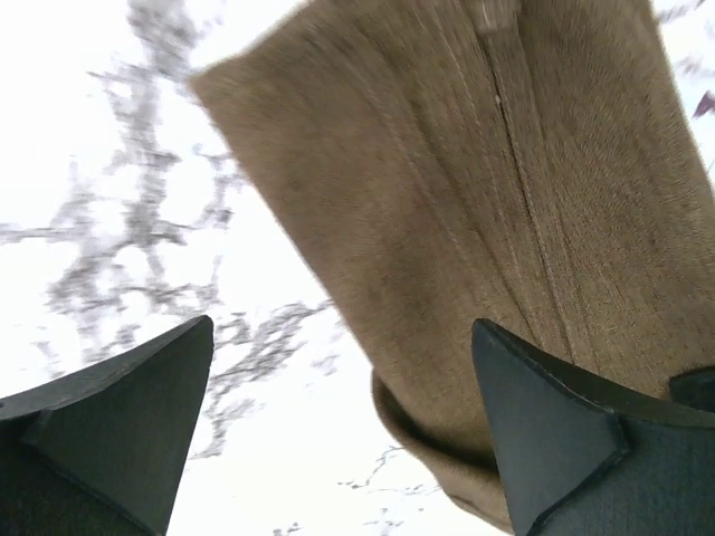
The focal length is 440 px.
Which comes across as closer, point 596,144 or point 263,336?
point 596,144

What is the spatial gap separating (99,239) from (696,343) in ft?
0.91

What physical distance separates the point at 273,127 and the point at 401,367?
115 millimetres

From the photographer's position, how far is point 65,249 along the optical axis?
0.23 meters

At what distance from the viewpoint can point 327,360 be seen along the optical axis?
0.23 metres

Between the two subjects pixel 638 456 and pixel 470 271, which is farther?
pixel 470 271

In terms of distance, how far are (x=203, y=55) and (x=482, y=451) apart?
215 mm

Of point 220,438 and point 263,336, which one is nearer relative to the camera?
point 263,336

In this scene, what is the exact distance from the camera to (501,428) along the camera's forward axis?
12.0cm

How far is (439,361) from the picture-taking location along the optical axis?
0.20m

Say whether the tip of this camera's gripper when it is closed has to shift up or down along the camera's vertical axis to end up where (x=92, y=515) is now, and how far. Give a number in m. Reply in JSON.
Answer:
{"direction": "down", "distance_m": 0.028}

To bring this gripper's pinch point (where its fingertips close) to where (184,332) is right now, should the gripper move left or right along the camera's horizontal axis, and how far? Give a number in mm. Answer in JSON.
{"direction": "left", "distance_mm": 45}

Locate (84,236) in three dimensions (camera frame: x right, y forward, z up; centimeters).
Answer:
(-14.5, 22.7, 2.0)

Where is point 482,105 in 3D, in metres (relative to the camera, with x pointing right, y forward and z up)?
(0.039, 0.141, 0.054)

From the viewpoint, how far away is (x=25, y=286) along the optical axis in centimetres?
25.5

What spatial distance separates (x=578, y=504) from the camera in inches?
3.06

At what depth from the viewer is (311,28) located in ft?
0.45

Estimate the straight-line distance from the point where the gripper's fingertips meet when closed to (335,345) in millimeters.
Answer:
80

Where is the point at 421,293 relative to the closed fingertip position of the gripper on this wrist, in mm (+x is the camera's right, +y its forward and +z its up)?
(32, 33, 11)

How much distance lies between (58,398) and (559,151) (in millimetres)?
153

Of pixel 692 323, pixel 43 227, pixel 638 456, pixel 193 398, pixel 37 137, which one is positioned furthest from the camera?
pixel 43 227

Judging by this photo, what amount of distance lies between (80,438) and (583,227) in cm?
16.0

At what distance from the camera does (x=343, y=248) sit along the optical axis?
0.18 metres

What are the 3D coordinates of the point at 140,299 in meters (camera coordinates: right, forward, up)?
(-0.122, 0.240, -0.015)

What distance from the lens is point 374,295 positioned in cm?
18.4

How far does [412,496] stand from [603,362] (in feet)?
0.49

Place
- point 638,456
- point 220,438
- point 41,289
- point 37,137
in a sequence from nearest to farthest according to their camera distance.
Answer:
1. point 638,456
2. point 37,137
3. point 41,289
4. point 220,438
